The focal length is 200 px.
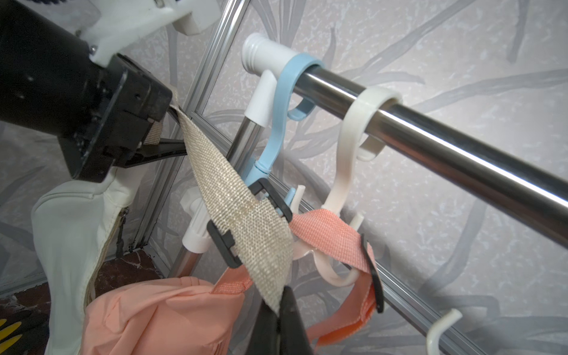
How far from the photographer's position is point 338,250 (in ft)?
0.423

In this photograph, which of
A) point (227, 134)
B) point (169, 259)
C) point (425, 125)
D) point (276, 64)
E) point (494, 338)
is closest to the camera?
point (425, 125)

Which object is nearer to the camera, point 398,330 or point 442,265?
point 442,265

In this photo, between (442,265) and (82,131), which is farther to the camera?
(442,265)

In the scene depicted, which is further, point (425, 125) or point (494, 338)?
point (494, 338)

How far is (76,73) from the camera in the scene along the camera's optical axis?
4.15 inches

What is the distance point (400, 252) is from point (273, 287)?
0.359 m

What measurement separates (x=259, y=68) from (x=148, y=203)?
0.563 meters

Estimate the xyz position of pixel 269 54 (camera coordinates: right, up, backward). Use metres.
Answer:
(-0.011, 0.083, -0.147)

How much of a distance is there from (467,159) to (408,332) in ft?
1.275

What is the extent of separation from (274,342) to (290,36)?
479 millimetres

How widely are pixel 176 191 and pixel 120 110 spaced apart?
19.97 inches

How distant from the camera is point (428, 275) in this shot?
0.347m

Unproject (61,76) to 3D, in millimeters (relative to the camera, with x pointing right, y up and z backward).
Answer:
(-115, 49, -101)

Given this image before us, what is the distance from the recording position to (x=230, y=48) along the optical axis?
47.2 centimetres

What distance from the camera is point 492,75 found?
310 millimetres

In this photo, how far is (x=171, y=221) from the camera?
0.570m

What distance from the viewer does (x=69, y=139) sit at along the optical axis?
120mm

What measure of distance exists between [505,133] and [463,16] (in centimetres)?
17.6

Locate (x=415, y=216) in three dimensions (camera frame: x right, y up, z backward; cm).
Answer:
(22.2, -6.1, -35.1)

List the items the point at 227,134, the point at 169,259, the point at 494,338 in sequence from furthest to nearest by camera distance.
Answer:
the point at 169,259 > the point at 227,134 > the point at 494,338

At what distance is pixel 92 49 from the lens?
10.9 centimetres

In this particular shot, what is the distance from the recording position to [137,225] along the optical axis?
0.578 m
